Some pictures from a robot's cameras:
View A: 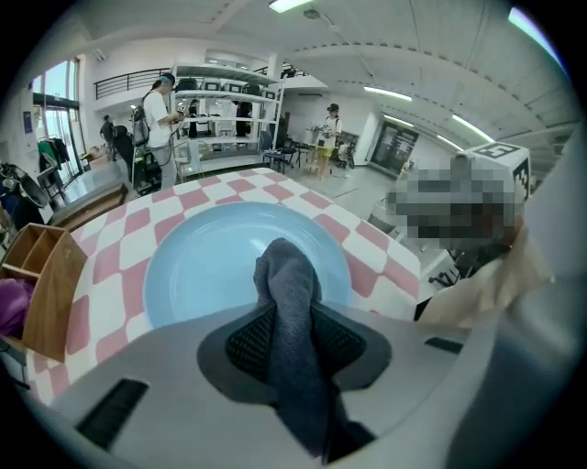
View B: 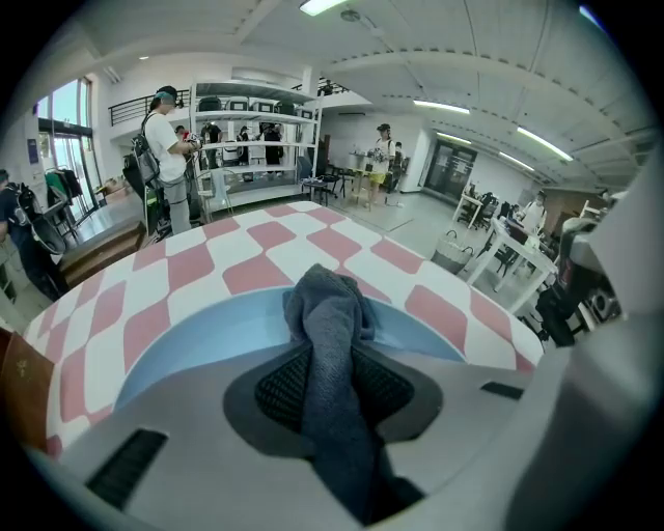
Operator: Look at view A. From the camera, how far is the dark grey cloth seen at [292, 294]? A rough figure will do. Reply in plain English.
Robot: Roughly 9 cm from the viewpoint.
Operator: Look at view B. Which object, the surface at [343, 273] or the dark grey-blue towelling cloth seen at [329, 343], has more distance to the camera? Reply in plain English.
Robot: It's the surface at [343, 273].
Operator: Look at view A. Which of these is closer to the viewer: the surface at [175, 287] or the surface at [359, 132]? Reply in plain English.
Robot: The surface at [175, 287], by the look of it.
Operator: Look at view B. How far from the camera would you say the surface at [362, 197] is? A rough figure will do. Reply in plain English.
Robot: 304 cm, roughly.
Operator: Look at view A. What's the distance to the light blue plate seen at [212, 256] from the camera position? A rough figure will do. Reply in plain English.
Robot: The light blue plate seen at [212, 256] sits about 18 cm away.
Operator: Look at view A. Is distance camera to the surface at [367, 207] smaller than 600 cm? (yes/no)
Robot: Yes
